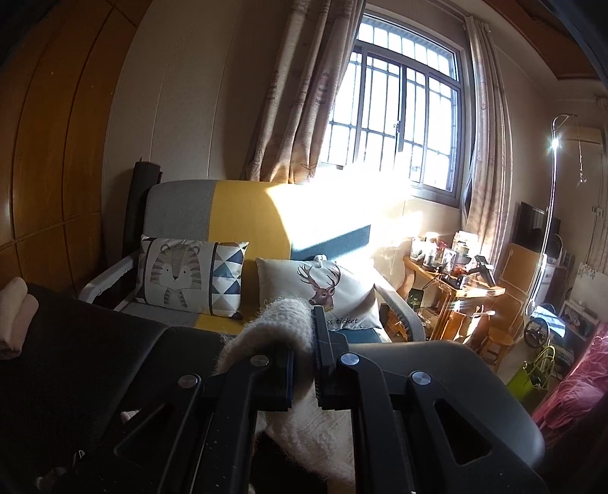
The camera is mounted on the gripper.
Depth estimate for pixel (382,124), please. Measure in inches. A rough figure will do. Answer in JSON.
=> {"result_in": 53}
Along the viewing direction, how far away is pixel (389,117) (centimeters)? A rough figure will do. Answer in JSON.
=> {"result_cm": 133}
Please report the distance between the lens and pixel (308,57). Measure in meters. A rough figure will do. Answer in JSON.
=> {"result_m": 0.89}
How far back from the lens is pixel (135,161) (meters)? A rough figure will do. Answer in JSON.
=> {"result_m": 1.12}
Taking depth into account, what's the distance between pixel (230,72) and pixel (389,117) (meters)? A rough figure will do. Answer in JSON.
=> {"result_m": 1.07}
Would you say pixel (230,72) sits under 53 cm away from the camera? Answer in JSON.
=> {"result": false}
